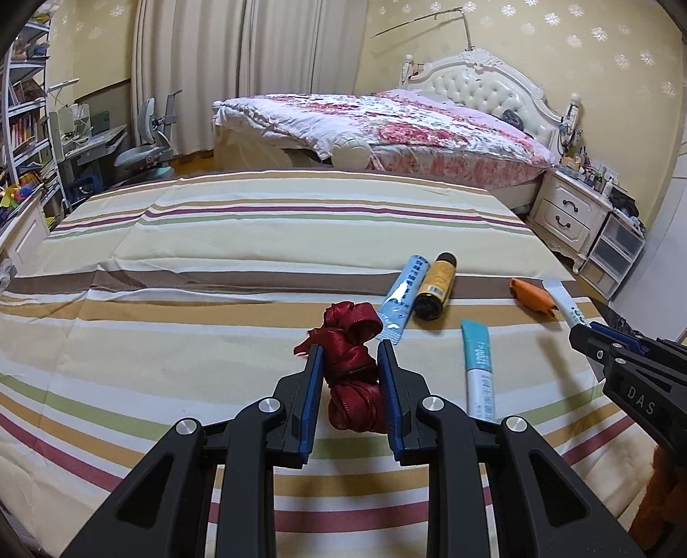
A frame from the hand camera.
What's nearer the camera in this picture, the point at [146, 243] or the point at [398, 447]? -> The point at [398, 447]
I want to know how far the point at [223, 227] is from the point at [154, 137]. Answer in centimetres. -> ~207.5 cm
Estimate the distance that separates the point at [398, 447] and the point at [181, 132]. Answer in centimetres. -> ~299.3 cm
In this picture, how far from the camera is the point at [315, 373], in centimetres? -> ~9.4 cm
